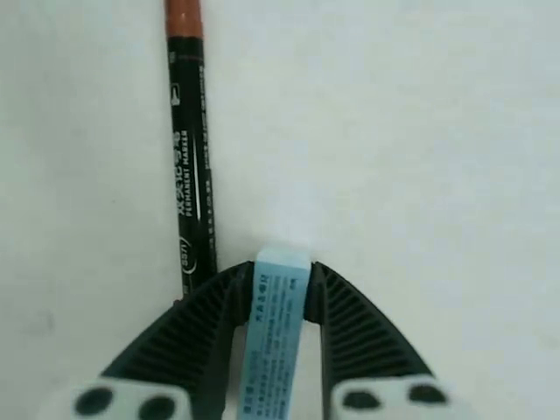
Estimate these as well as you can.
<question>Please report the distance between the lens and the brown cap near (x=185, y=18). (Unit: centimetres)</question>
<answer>11.5 centimetres</answer>
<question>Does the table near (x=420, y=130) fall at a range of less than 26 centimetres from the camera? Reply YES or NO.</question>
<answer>YES</answer>
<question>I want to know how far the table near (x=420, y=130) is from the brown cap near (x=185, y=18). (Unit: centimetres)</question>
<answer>7.8 centimetres</answer>
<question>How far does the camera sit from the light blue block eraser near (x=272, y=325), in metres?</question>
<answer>0.124 metres</answer>
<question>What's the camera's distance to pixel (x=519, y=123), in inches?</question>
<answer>4.8 inches</answer>
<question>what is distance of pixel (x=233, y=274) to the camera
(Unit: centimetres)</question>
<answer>12.0 centimetres</answer>
